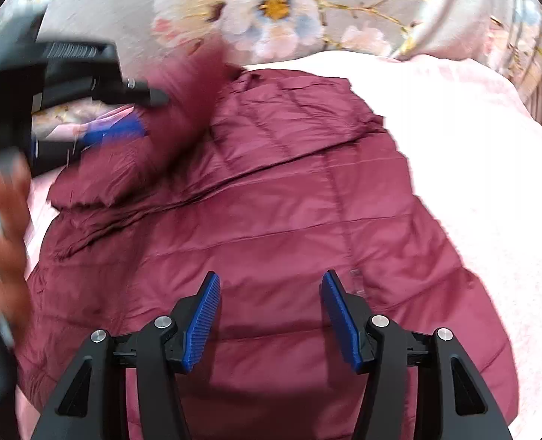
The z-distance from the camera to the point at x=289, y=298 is 11.8 centimeters.
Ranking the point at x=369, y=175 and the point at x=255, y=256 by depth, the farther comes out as the point at x=369, y=175.
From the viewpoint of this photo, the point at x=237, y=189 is 18.9 centimeters away.
